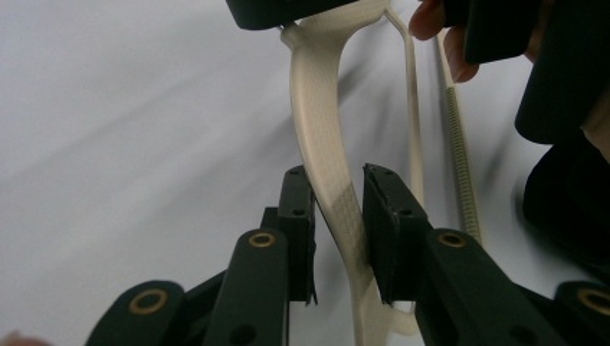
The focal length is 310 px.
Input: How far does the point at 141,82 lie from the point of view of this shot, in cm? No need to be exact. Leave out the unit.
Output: 14
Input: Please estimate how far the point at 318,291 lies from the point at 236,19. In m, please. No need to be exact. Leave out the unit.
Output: 0.10
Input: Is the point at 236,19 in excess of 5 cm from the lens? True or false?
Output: True.
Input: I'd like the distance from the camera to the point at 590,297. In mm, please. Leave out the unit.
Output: 57
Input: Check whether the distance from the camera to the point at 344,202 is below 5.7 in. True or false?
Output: True.
